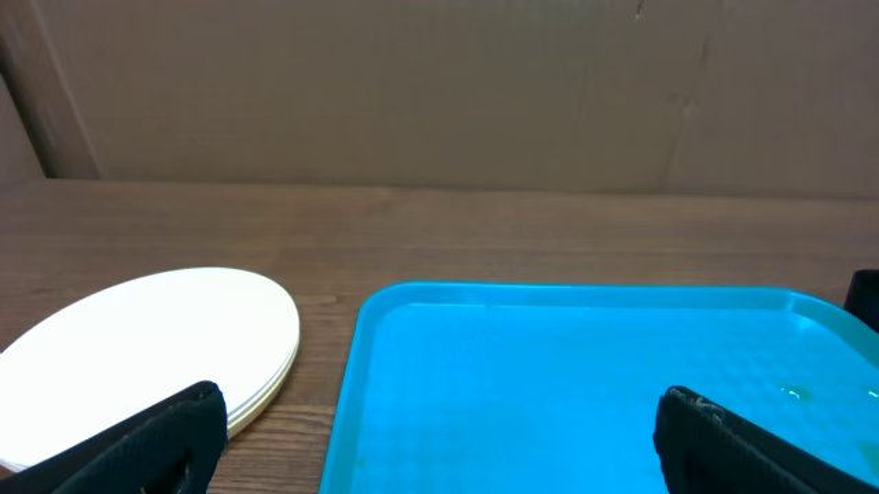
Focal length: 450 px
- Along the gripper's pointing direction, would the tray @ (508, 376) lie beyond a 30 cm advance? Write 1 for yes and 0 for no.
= 0
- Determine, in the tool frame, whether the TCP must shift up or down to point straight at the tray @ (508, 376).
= down
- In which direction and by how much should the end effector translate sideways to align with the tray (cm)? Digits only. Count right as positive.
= +4.8
